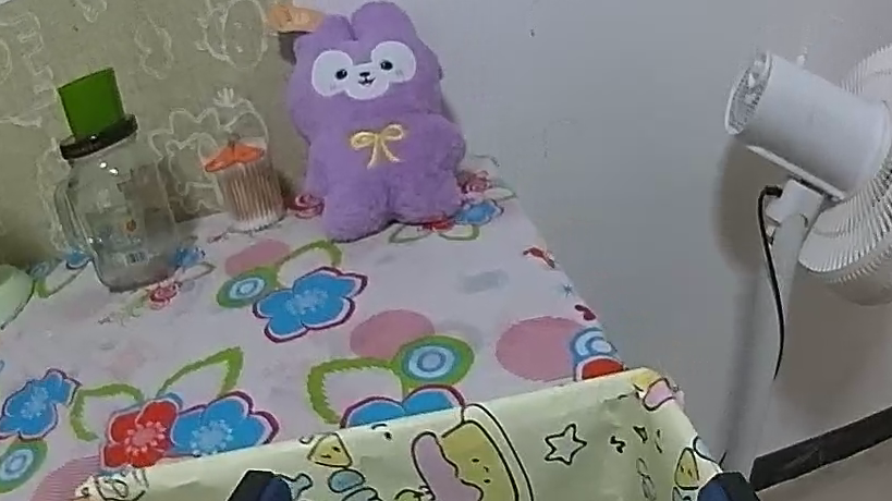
Q1. Sweeping the gripper from the image's right edge toward its left edge, which object does it meet first, the purple plush rabbit at pixel [374, 118] or the jar at pixel [111, 215]?
A1. the purple plush rabbit

Q2. To push the jar at pixel [111, 215] toward the purple plush rabbit at pixel [374, 118], which side of the jar at pixel [111, 215] does my hand go on, right or left, from the camera's view?
A2. left

